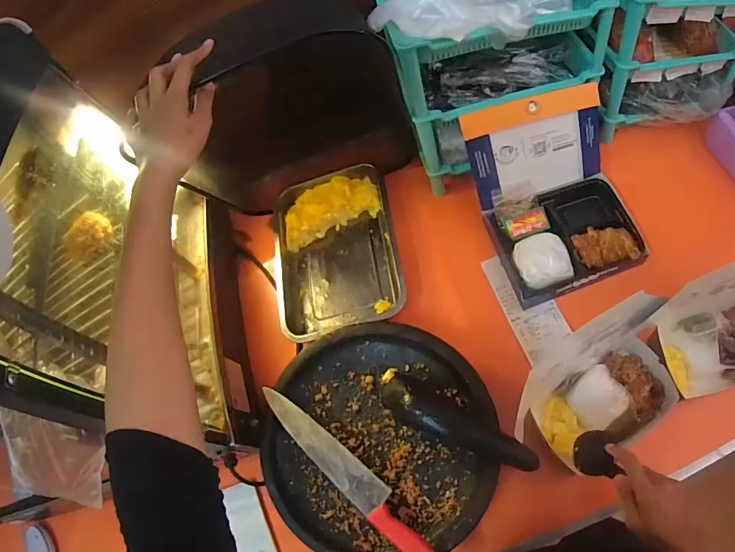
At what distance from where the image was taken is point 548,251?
64.5 centimetres

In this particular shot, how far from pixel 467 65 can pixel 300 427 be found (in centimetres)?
57.0

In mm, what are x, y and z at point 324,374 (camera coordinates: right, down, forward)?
(-68, 145, 665)

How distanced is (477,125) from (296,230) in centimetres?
37.1

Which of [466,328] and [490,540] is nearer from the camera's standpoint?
[490,540]

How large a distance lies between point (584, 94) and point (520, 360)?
419 millimetres

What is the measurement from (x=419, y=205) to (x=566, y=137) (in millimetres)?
291

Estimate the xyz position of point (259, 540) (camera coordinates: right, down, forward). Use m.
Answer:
(-0.203, 0.406, 0.619)

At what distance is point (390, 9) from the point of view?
52.9cm

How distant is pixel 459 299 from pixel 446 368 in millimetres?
132

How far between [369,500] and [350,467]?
5.3cm

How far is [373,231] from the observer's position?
80.1 centimetres

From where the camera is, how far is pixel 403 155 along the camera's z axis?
32.98 inches

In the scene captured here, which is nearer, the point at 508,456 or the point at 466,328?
the point at 508,456

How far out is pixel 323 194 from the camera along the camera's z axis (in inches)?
32.61

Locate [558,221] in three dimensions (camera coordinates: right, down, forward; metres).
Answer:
(0.304, -0.092, 0.674)

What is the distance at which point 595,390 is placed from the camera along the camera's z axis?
529 mm

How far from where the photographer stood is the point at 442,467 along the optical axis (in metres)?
0.559

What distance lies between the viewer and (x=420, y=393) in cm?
61.6

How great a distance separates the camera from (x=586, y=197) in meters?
0.684
